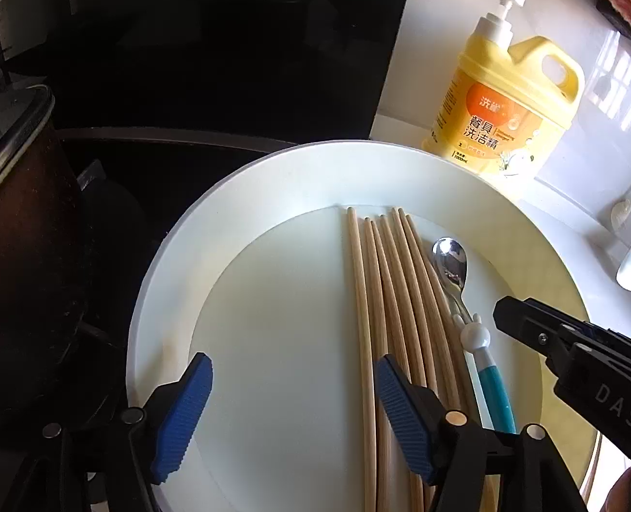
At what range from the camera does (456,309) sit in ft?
0.636

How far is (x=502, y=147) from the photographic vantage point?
24.4 cm

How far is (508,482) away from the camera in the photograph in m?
0.051

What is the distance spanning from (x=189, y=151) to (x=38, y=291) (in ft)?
0.857

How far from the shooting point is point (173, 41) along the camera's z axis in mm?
219

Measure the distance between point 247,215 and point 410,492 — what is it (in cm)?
19.7

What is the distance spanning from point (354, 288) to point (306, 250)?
0.139 ft

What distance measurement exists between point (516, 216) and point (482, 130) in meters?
0.097

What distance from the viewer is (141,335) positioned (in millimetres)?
101

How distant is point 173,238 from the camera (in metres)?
0.128

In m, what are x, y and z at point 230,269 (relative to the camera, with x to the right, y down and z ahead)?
(-0.055, 0.008, 0.188)

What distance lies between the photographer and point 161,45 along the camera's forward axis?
8.74 inches

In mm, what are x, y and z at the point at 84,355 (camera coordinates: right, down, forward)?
(-119, 49, 112)

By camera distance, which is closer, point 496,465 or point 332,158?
point 496,465

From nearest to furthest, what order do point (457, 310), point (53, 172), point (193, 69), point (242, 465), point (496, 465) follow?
point (496, 465), point (53, 172), point (242, 465), point (457, 310), point (193, 69)

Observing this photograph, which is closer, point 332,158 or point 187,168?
point 332,158

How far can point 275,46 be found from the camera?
0.222 meters

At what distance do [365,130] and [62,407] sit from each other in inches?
13.07

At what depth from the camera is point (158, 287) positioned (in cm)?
11.8

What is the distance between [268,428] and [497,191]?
0.231 meters

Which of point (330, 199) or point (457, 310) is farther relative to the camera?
point (330, 199)

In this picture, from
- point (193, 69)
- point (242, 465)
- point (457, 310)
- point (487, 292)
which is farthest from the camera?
point (193, 69)

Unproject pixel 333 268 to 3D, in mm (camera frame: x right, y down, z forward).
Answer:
(12, 9, 201)
